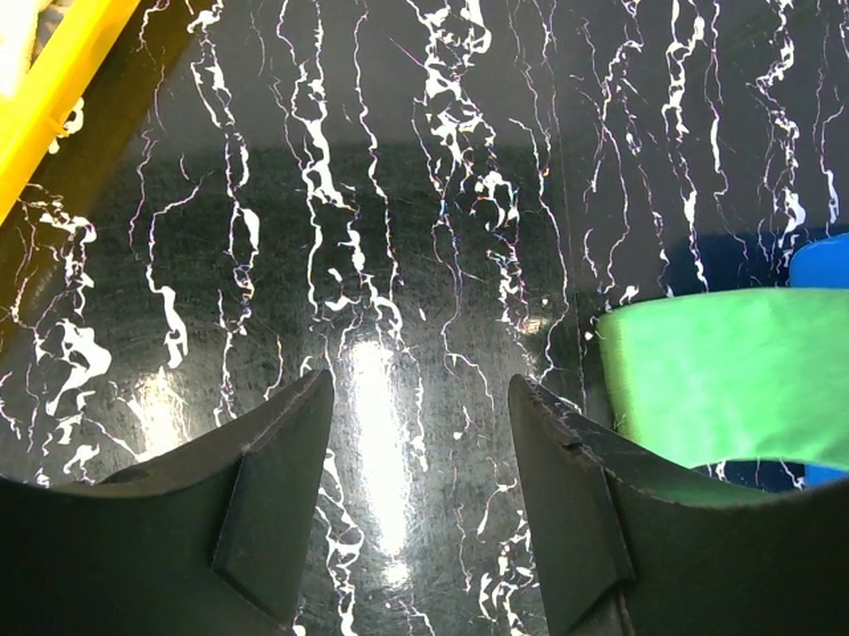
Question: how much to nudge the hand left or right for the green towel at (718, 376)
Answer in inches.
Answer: right 9.5 inches

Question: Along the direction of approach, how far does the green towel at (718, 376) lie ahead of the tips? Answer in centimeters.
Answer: roughly 15.9 centimeters

